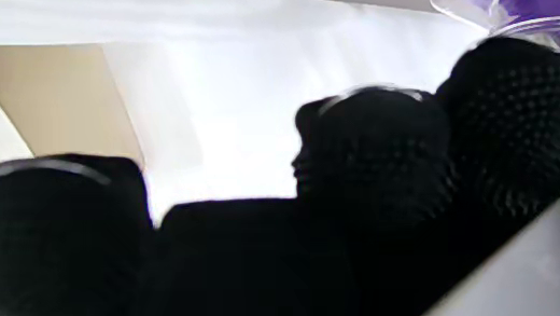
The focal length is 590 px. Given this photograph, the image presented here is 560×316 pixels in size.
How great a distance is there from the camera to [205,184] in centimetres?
48.2

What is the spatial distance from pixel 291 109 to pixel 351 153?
1.603 ft

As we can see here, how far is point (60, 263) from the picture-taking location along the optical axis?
0.07 meters

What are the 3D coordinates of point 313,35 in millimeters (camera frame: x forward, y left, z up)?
(604, -37, 128)

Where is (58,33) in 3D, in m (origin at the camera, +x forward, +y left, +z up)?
(0.450, 0.160, 0.092)

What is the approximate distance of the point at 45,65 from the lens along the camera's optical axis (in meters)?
0.44

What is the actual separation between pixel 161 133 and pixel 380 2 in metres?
0.33

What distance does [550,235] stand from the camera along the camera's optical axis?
7.7cm

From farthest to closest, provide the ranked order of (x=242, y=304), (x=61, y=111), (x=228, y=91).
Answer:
(x=228, y=91) > (x=61, y=111) > (x=242, y=304)

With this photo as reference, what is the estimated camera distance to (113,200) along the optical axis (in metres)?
0.07

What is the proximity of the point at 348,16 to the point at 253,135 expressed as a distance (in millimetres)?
208

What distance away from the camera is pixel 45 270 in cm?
7.1

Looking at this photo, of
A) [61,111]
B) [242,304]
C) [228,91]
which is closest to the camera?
[242,304]

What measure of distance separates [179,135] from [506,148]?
1.389 ft

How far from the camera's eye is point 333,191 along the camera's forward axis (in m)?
0.07

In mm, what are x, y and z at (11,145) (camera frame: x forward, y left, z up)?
(413, 174, 10)

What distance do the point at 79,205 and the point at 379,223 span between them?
0.118 feet

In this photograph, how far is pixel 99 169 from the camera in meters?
0.08

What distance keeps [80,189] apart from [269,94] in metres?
0.48

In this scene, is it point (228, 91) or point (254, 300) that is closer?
point (254, 300)

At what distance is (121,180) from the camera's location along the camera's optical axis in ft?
0.25

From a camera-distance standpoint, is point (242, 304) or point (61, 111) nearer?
point (242, 304)
